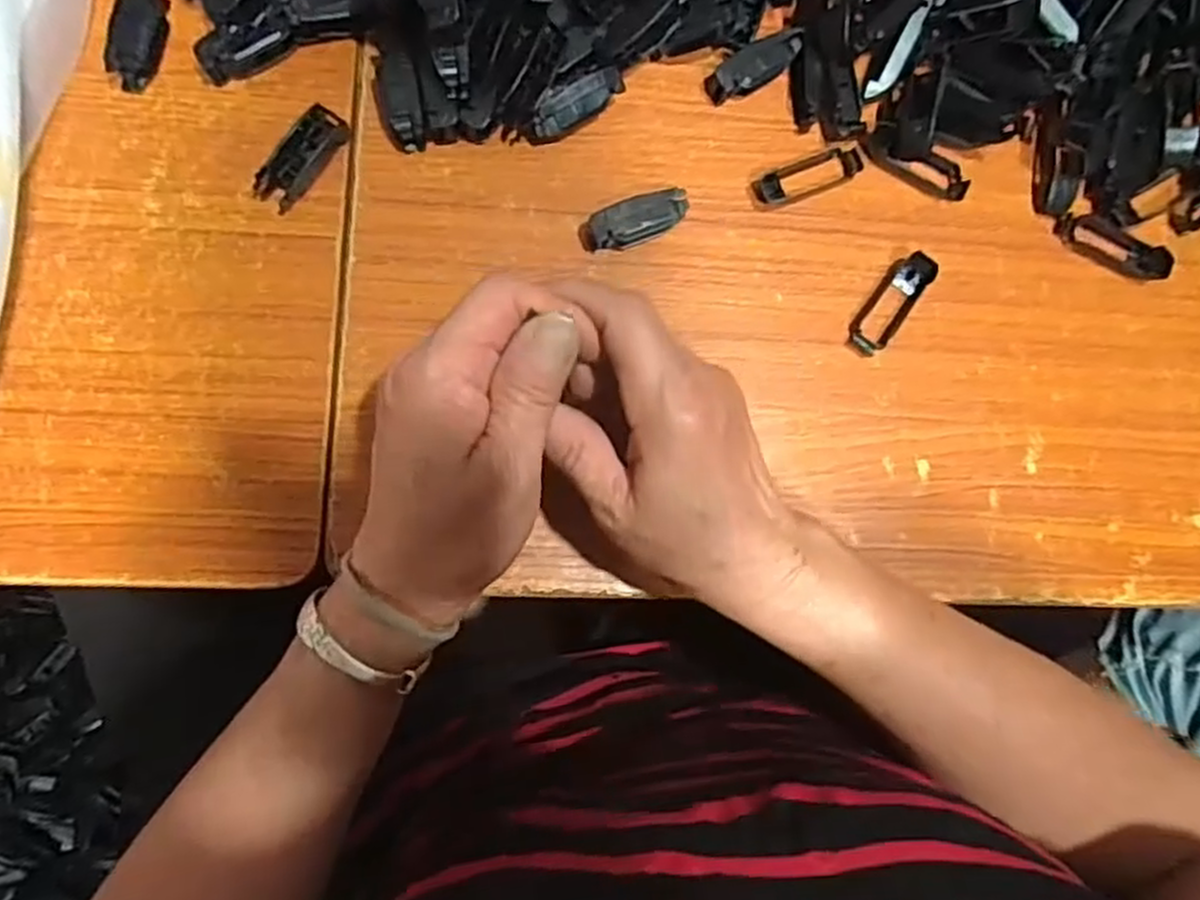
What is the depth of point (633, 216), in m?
0.35
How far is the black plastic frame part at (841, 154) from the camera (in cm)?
38.1
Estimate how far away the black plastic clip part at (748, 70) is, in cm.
38.2
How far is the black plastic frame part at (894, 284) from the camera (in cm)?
37.5
